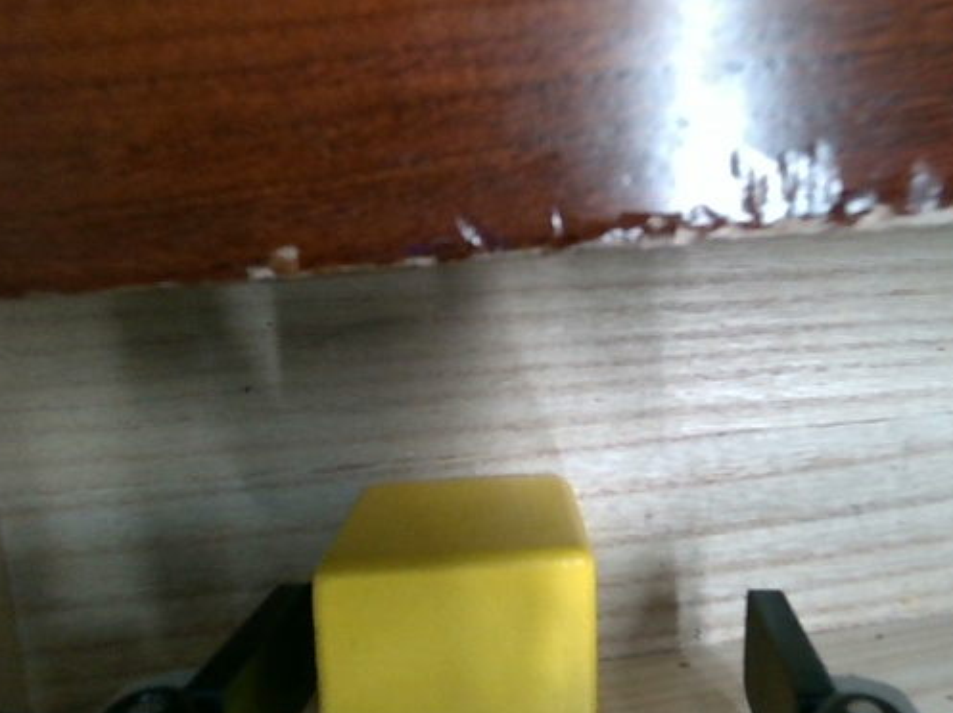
Query: Do we move right or left to line up with the yellow block at pixel (457, 631)?
Result: Left.
Query: What distance separates the yellow block at pixel (457, 631) from the camera? Report lengths in millimetres.
Result: About 130 mm.
